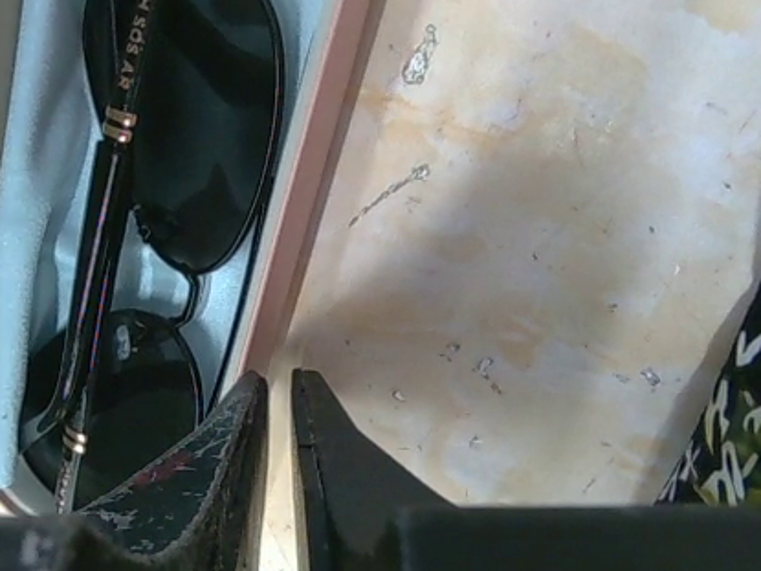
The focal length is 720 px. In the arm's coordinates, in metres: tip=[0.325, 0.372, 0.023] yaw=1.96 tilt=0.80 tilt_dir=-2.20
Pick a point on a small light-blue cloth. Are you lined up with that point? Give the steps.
Small light-blue cloth: at (50, 133)
Going straight down, the gripper lands at: (295, 372)
Error right in the picture ≈ -0.051 m
Error up in the picture ≈ 0.049 m
Picture right, in the arm's axes = (cos(yaw), sin(yaw)) = (cos(1.96), sin(1.96)) = (-0.379, 0.925)
Picture up, in the arm's axes = (-sin(yaw), cos(yaw)) = (-0.925, -0.379)
Move = error right × picture right + error up × picture up = -0.051 × (-0.379, 0.925) + 0.049 × (-0.925, -0.379) = (-0.026, -0.066) m
Target = tip + move = (0.325, 0.372) + (-0.026, -0.066) = (0.299, 0.306) m
Length of the move = √((-0.026)² + (-0.066)²) = 0.071 m
Lined up (within 0.02 m)? 0.071 ≥ 0.02, so no
